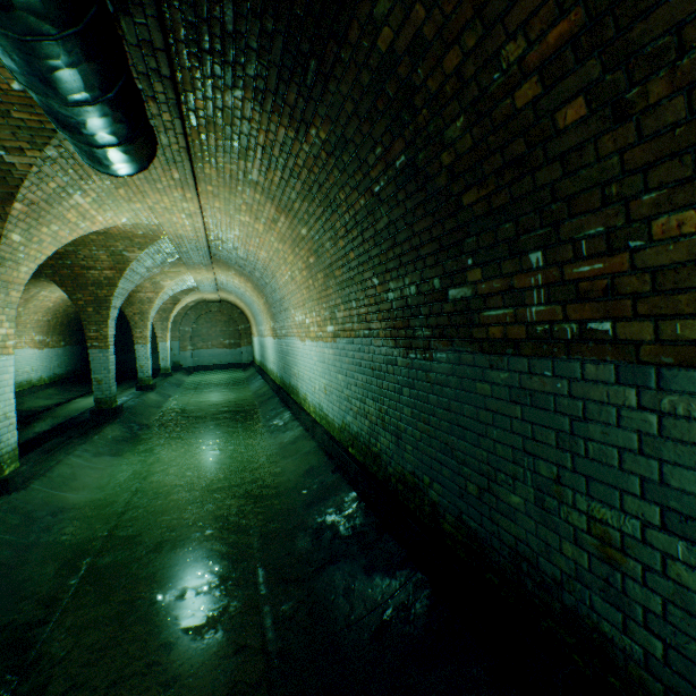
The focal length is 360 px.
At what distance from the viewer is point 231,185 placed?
17.6 feet

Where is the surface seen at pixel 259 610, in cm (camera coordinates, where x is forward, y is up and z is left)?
(312, -225, 76)

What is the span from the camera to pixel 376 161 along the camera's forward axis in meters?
2.87

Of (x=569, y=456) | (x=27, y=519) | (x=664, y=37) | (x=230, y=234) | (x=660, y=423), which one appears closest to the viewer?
(x=664, y=37)

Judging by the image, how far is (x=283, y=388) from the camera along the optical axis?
11.4m

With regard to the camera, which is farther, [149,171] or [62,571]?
[149,171]

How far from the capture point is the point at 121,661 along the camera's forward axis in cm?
283

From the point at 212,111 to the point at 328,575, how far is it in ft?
15.5

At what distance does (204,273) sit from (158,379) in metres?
8.04

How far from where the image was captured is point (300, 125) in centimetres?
328

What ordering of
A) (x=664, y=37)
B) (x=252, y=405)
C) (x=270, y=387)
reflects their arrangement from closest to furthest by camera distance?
(x=664, y=37)
(x=252, y=405)
(x=270, y=387)

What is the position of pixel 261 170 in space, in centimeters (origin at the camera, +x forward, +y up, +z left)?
(453, 222, 108)

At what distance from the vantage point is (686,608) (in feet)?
4.50

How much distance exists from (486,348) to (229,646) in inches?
121

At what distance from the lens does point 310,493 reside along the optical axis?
501 centimetres

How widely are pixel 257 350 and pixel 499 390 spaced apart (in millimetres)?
19242

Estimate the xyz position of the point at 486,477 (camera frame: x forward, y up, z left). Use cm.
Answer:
(241, -86, -92)

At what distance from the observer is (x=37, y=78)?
75.2 inches

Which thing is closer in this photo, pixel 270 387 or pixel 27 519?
pixel 27 519

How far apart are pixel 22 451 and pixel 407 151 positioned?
1005cm

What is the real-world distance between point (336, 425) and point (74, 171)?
16.3 ft

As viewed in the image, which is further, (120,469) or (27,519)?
(120,469)

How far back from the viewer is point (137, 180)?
16.9 feet
